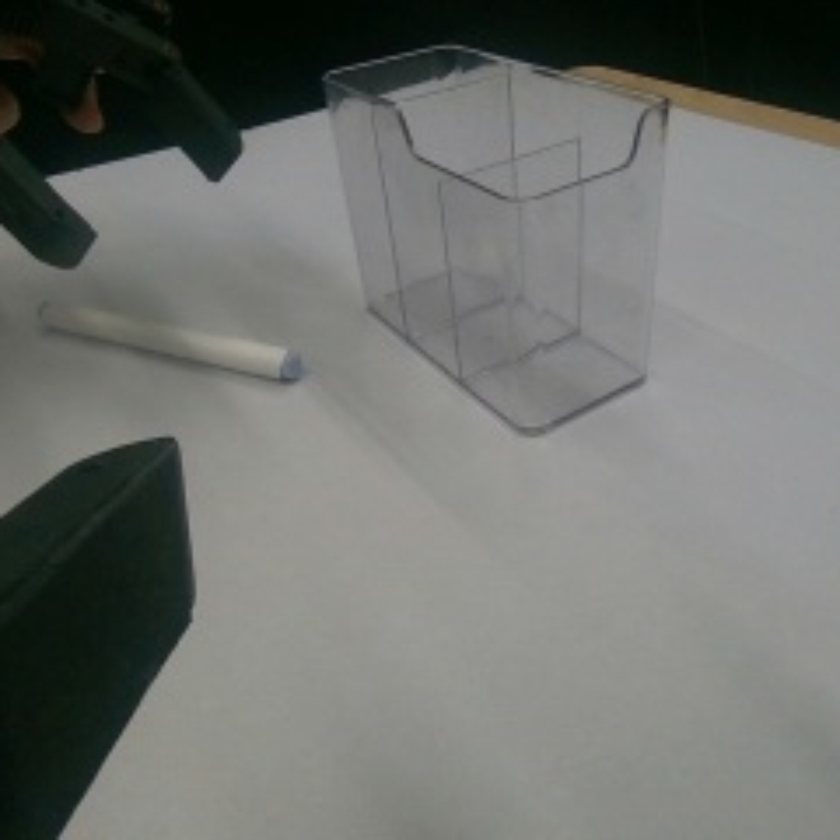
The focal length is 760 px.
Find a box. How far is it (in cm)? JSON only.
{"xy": [502, 225], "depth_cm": 22.0}
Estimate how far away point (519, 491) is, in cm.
24.6
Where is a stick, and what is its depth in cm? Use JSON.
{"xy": [169, 344], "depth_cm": 32.3}
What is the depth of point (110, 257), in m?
0.417
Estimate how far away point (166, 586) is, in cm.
8.5
